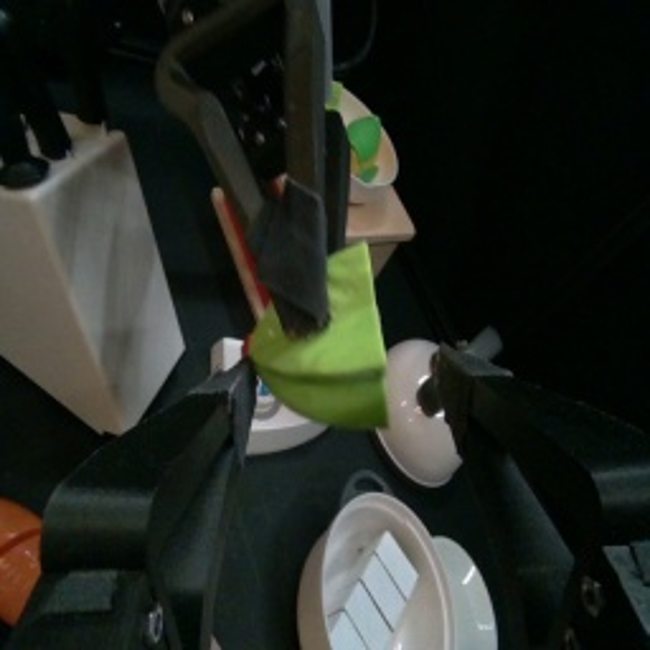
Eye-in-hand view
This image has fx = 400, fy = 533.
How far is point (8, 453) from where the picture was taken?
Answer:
10 inches
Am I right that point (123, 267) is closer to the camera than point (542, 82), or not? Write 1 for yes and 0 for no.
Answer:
1
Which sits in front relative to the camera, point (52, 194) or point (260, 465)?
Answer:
point (52, 194)
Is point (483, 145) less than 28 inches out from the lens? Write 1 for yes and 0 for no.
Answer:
1
